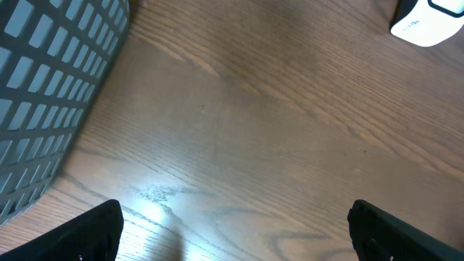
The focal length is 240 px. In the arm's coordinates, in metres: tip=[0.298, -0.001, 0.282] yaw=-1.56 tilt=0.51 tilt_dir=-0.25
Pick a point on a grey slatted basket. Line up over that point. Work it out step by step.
Grey slatted basket: pixel (63, 35)
Going straight down, the gripper lands at: (206, 157)
Gap right in the image ≈ -0.139 m
Gap up in the image ≈ 0.124 m
Image right, in the arm's axes = (cos(yaw), sin(yaw)) = (cos(-1.56), sin(-1.56)) = (0.011, -1.000)
Image up, in the arm's axes = (-sin(yaw), cos(yaw)) = (1.000, 0.011)
Move = gap right × image right + gap up × image up = -0.139 × (0.011, -1.000) + 0.124 × (1.000, 0.011) = (0.122, 0.140) m
Target = tip + move = (0.298, -0.001) + (0.122, 0.140) = (0.420, 0.139) m
Length of the move = √(0.122² + 0.140²) = 0.186 m
Lined up to begin with (within 0.02 m)? 0.186 ≥ 0.02, so no
